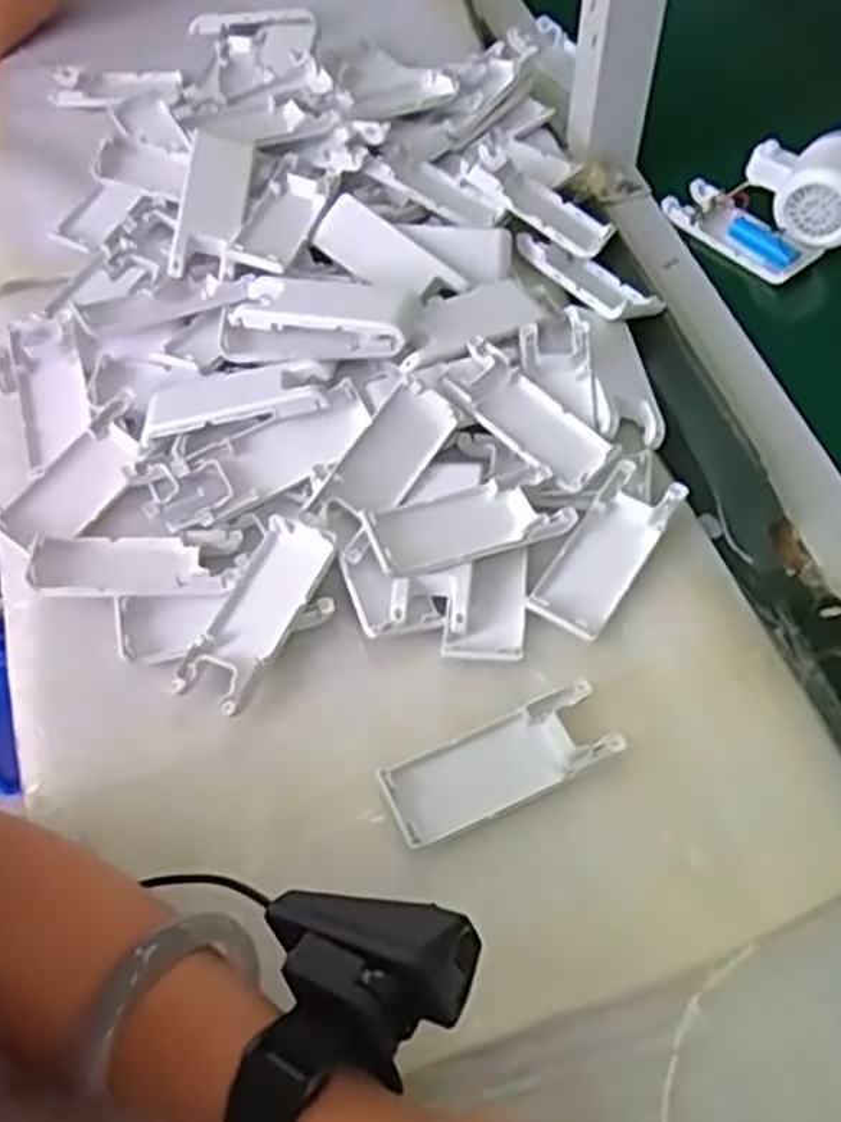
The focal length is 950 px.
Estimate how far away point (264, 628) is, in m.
0.45
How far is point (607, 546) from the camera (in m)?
0.47
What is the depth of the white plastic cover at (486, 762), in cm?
42.1
